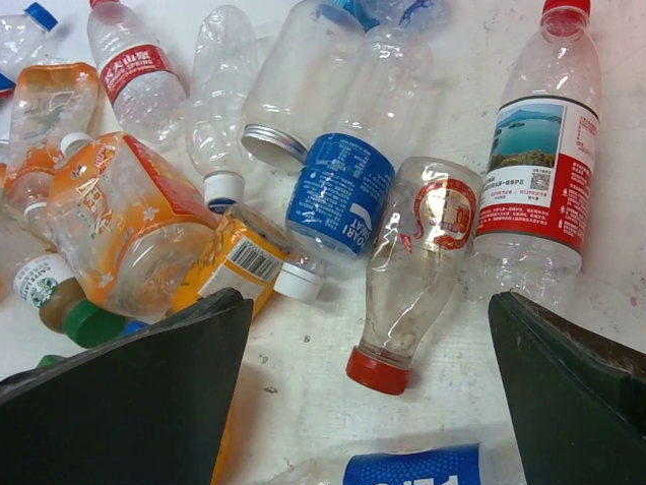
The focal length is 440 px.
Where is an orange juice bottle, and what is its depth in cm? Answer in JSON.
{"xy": [130, 216], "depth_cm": 32.2}
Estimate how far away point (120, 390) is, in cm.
7.5
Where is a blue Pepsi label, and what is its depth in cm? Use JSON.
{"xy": [348, 173], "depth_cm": 29.5}
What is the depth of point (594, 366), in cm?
8.2
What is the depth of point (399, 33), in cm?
33.1
